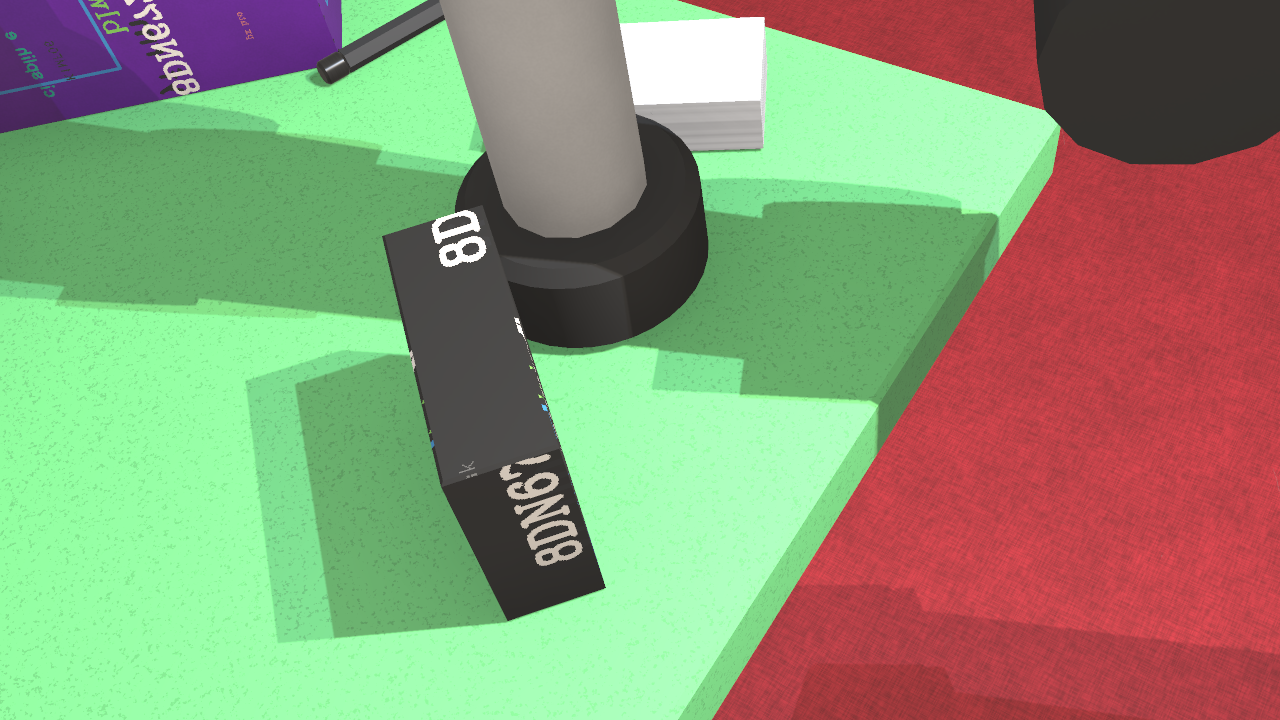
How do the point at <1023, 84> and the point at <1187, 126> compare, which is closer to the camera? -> The point at <1187, 126>.
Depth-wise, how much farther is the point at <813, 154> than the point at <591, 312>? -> 5 centimetres.
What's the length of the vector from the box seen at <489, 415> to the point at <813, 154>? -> 18 centimetres.
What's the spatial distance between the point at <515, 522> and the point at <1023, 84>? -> 126 centimetres.
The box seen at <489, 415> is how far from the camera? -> 27 centimetres.
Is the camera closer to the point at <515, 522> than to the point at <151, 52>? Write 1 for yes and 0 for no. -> 1
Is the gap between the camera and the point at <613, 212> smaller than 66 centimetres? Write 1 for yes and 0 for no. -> 1
